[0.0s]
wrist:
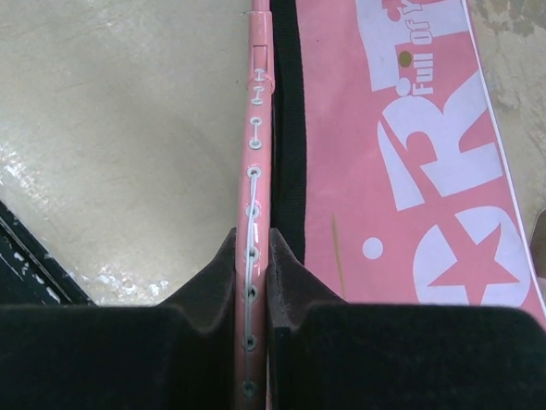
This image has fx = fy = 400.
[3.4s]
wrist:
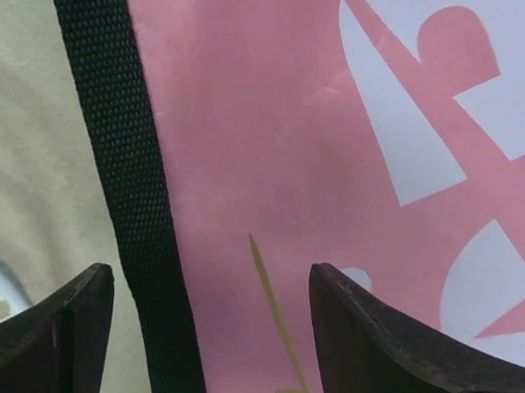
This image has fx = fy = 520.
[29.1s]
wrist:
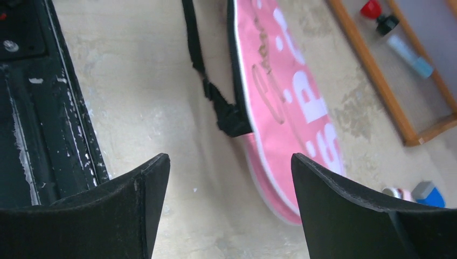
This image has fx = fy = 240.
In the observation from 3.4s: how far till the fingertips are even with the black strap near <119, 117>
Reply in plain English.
Close to 1.3 in.

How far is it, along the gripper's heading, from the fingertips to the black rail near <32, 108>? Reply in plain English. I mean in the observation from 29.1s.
The black rail near <32, 108>: 4.9 in.

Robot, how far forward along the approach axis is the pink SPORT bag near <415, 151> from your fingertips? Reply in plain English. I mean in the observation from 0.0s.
Something like 5.0 in.

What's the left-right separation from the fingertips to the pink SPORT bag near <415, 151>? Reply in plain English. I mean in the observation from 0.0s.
Maybe 4.6 in right.

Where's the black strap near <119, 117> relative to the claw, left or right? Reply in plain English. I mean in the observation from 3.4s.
Should be left.

